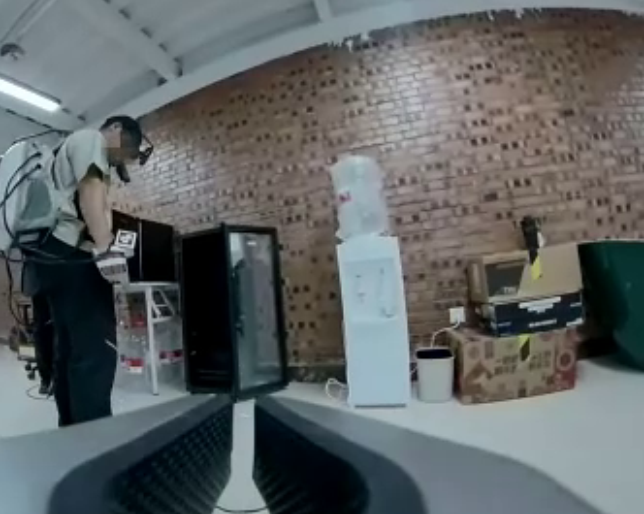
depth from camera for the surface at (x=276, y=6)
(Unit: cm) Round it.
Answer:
185 cm
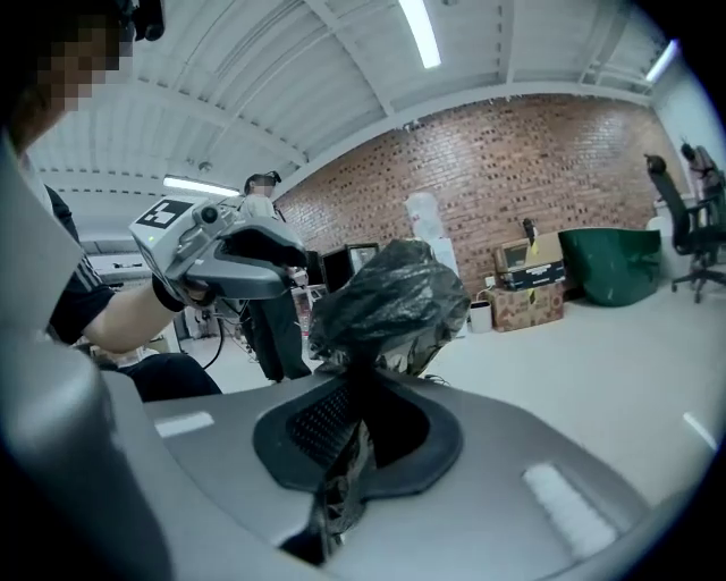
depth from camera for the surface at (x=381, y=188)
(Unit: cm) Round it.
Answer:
186 cm
